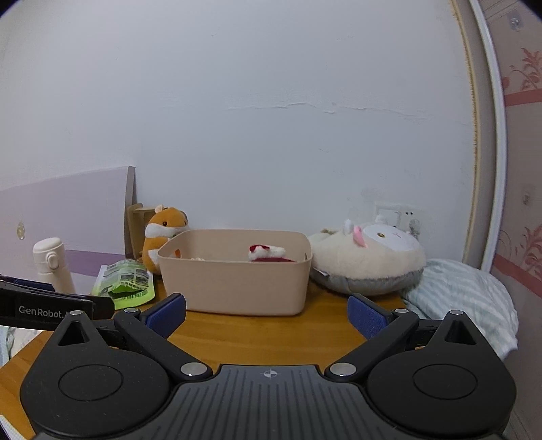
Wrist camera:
[INFO] more remote of the striped pillow @ (464,301) and the spot at pixel (434,272): spot at pixel (434,272)
[INFO] more remote of the spot at pixel (261,259) and the spot at pixel (307,55): spot at pixel (307,55)
[INFO] more remote of the spot at pixel (101,242) and the spot at pixel (353,245): spot at pixel (101,242)
[INFO] the spot at pixel (222,178) depth (mm): 747
[INFO] the spot at pixel (259,131) camera range (mm): 699
